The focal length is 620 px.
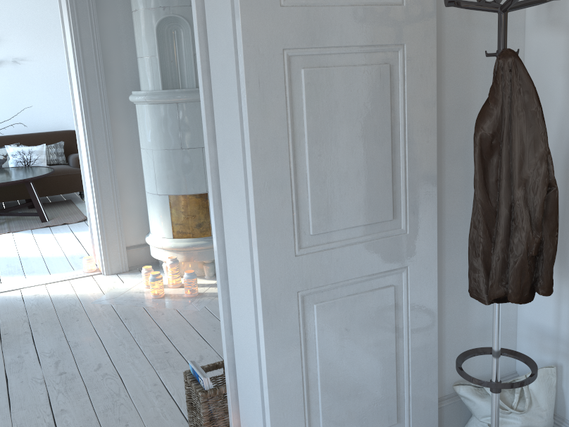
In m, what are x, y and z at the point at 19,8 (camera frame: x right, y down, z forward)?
(-3.26, -2.51, 7.77)

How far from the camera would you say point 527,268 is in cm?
175

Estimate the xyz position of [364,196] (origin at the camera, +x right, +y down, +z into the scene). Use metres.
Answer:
(0.25, -0.05, 1.95)

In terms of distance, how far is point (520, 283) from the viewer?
177cm

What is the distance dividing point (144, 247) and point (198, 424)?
8.37ft

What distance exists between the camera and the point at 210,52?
6.38 ft

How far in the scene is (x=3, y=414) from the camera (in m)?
2.83

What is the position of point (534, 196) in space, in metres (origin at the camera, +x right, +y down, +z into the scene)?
(0.69, -0.05, 1.71)

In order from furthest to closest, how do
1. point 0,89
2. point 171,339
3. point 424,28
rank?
1. point 0,89
2. point 171,339
3. point 424,28

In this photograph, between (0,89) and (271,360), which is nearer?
(271,360)

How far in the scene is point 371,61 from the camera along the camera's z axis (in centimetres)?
189

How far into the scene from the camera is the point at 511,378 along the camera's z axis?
8.23ft

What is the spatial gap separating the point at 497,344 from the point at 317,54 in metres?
1.06

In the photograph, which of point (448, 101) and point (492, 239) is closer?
point (492, 239)

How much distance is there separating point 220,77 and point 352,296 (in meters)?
0.80

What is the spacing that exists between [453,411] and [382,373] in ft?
1.59

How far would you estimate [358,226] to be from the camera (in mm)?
1972

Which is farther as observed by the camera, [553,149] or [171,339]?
[171,339]

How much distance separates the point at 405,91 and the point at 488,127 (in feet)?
1.08

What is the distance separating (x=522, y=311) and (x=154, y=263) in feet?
10.3

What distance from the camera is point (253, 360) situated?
6.64ft

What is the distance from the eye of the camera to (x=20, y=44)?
7843 millimetres

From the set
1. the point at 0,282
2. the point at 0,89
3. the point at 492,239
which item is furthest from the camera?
the point at 0,89
